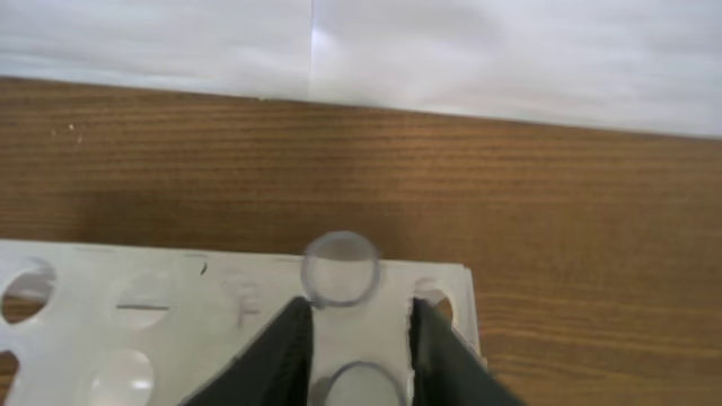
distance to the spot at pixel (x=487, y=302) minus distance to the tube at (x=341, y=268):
9.3 cm
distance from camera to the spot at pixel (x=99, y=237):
20.4 cm
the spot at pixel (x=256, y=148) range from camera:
24.4 cm
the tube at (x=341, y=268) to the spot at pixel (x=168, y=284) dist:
5.6 cm
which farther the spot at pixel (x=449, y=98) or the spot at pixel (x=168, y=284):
the spot at pixel (x=449, y=98)
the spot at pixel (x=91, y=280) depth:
11.6 cm
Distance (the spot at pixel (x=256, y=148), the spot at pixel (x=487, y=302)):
17.5 cm
